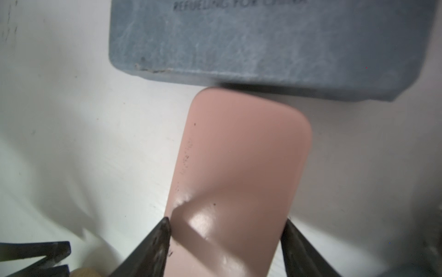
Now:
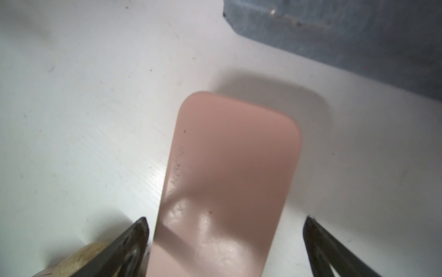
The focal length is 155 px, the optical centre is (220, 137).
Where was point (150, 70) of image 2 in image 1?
[94, 117]
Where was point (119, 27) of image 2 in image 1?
[70, 91]
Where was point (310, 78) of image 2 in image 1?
hidden
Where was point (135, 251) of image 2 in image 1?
on the gripper
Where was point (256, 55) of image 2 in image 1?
[162, 89]
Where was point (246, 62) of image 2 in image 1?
[156, 96]
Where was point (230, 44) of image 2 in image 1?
[143, 85]
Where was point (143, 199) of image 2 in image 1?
[106, 225]
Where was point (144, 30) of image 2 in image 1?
[86, 89]
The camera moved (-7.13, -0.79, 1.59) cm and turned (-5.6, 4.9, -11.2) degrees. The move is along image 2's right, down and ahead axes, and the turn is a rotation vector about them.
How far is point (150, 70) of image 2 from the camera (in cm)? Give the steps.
Same point in image 1: (94, 117)
Lens distortion: small
Without the rotation = (94, 117) rotated by (5.6, -4.9, 11.2) degrees = (75, 71)
Parallax in x = 75 - 150 = -75 px
Pixels from centre = 75 - 220 = -145 px
Depth = (focal length × move right - pixels from centre × move ahead) / parallax = (155 × (-7.13) - (-145) × 1.59) / (-75) = (-1105.15 - (-230.55)) / (-75) = -874.6 / (-75) = 11.7 cm
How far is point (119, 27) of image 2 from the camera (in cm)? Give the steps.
Same point in image 1: (70, 91)
Lens distortion: small, but non-square pixels can throw off triangulation
Estimated depth ≈ 11.7 cm
